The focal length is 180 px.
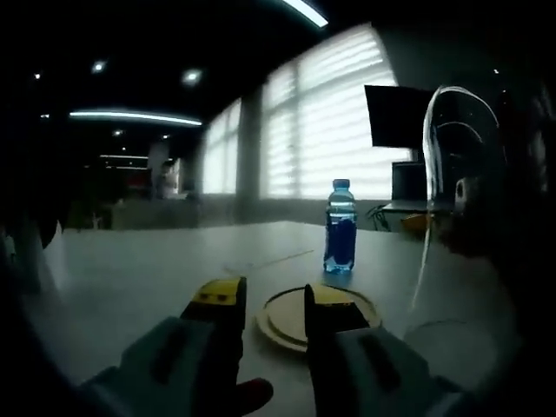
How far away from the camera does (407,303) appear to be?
0.210 m

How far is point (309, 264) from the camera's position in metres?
0.447

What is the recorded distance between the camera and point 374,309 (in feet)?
0.646

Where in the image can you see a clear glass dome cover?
(460, 201)

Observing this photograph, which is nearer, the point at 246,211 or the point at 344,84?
the point at 344,84

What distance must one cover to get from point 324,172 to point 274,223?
2.488 ft

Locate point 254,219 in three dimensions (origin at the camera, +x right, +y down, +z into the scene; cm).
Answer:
(-38.2, 24.3, 243.8)

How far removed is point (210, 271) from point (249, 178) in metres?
2.254

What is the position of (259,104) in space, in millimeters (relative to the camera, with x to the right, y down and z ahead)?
(-352, -1453, 2488)

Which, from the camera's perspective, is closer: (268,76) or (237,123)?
(268,76)

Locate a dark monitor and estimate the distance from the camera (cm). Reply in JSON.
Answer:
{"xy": [396, 118], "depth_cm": 76.7}

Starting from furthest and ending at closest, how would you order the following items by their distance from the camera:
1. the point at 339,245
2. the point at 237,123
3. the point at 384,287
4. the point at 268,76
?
the point at 237,123, the point at 268,76, the point at 339,245, the point at 384,287

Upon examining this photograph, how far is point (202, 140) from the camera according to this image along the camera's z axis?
13.748 feet

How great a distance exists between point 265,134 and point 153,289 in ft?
7.721

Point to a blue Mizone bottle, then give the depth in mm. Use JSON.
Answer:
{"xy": [340, 228], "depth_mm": 367}

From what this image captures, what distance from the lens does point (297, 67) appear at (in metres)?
1.910

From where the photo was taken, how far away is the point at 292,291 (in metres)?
0.275

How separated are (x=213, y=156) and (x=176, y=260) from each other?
3605 mm

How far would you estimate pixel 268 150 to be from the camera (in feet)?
7.479

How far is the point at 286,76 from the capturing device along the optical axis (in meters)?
2.063
